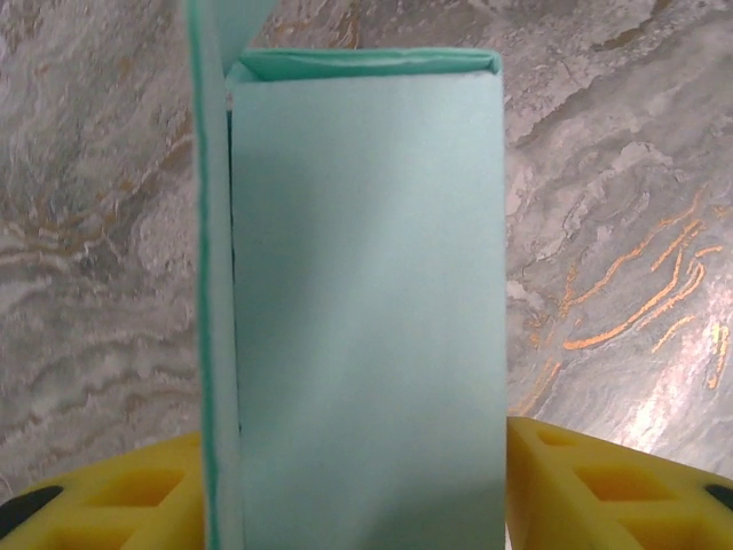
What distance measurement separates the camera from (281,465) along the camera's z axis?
0.065 metres

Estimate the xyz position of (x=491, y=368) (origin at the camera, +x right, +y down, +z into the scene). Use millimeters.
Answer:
(17, 14, 66)

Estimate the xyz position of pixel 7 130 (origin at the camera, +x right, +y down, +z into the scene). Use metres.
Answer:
(-0.159, -0.064, 0.194)

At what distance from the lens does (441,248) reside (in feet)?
0.213

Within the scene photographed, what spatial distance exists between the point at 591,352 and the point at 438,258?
4.78 inches

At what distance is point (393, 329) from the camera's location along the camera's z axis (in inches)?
2.54

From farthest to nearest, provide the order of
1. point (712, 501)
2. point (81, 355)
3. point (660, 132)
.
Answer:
point (81, 355) → point (660, 132) → point (712, 501)

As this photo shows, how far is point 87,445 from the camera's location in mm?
196

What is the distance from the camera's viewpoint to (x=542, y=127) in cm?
15.9

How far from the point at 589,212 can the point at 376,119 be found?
12.1cm

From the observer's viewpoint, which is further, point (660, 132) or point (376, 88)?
point (660, 132)

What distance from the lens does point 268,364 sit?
0.209 ft

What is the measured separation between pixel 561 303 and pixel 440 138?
0.382ft

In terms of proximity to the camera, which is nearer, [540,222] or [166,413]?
[540,222]

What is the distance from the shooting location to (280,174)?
2.48 inches

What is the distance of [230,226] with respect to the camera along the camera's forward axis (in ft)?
0.203

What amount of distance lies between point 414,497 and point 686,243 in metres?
0.141
